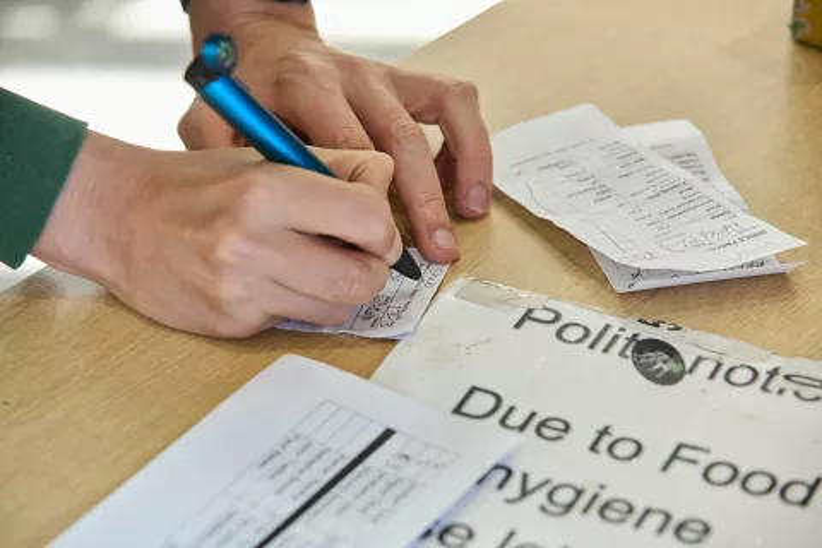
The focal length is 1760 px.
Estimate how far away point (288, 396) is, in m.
0.692
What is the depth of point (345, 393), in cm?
68.9
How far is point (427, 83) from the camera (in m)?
0.840
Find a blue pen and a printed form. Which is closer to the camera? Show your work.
Blue pen: pixel (257, 119), depth ≈ 69.4 cm
Printed form: pixel (627, 197), depth ≈ 79.6 cm
Depths: 69.4 < 79.6
Answer: blue pen
